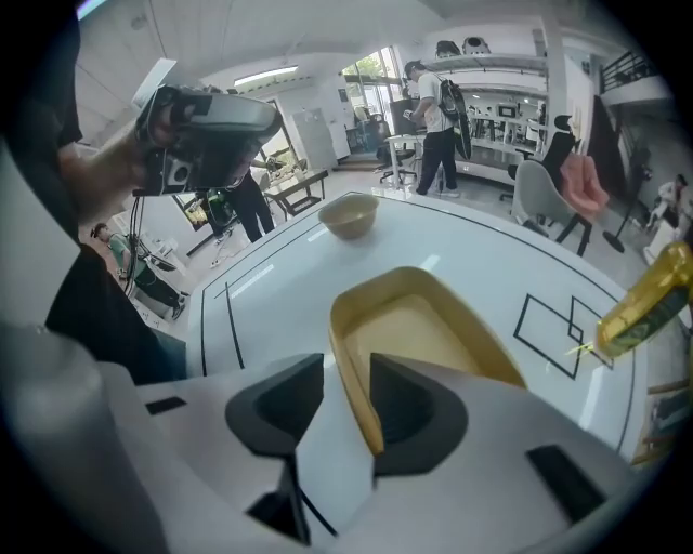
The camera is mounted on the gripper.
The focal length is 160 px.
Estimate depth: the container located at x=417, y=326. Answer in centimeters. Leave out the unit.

15.8

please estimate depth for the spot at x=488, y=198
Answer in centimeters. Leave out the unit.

157.1

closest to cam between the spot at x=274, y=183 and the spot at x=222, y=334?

spot at x=222, y=334

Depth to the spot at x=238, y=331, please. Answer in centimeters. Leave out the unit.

22.0

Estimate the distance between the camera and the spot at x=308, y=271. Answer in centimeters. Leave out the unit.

27.4

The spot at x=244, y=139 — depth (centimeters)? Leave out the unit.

10.7

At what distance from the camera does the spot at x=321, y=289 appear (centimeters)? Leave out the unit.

23.7

